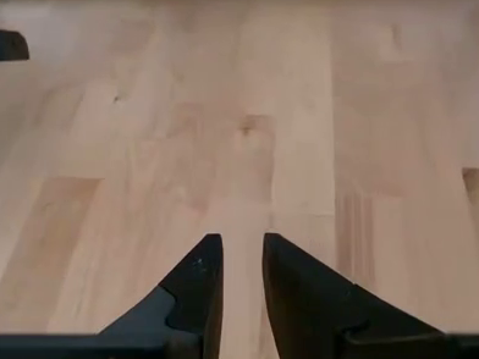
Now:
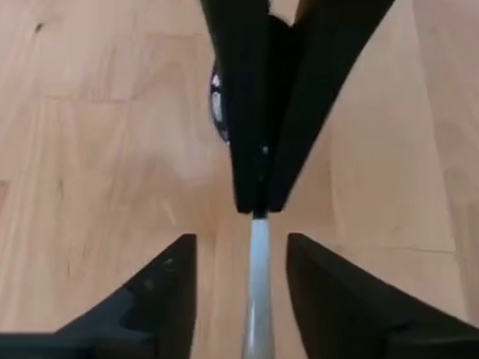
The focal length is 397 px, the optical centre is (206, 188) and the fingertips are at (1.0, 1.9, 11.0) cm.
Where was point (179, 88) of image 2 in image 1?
[192, 131]
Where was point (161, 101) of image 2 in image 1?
[182, 138]
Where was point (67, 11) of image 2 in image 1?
[132, 90]
